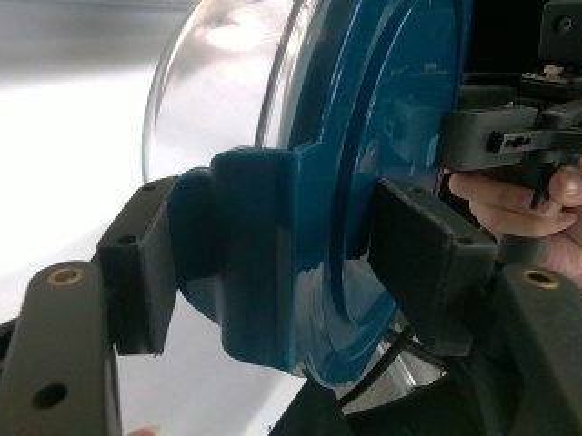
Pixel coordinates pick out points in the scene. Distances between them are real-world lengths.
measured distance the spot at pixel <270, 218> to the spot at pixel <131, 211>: 3.2 centimeters
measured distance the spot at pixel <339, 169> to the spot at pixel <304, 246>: 2.0 centimeters
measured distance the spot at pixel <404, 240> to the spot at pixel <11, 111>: 20.0 centimeters
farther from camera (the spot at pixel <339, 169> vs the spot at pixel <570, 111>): The spot at pixel <570, 111>
